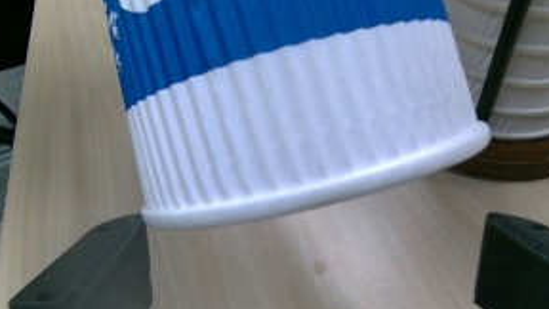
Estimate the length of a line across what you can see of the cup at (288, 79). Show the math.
Physical size ≈ 6.0 cm
Edges: (127, 110), (456, 47)
Apparent size = √((456 - 127)² + (110 - 47)²) = 335 px
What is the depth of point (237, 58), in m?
0.060
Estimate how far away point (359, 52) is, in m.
0.061
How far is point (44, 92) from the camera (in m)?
0.292
